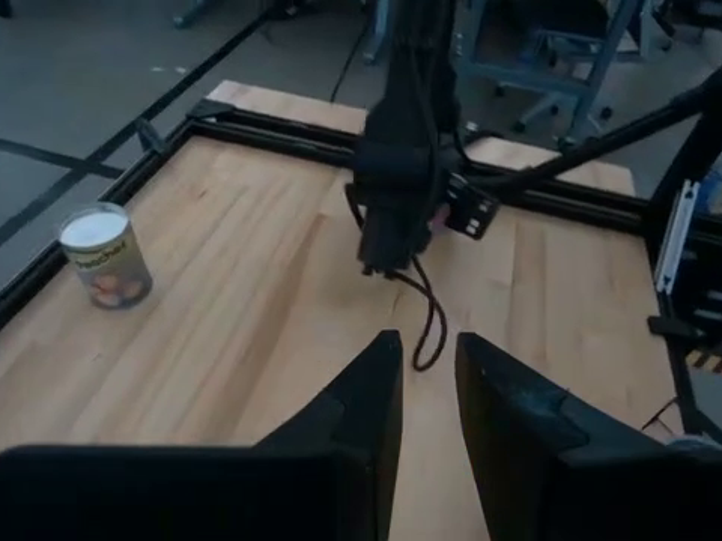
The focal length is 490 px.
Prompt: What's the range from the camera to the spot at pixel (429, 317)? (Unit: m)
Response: About 0.580 m.

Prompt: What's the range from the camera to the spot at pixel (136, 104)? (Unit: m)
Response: About 2.547 m.

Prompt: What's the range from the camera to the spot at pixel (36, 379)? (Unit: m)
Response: About 0.496 m.

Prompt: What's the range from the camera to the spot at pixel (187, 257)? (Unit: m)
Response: About 0.623 m.

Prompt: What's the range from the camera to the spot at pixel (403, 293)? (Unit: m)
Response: About 0.604 m.

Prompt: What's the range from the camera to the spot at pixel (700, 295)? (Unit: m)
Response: About 0.738 m.

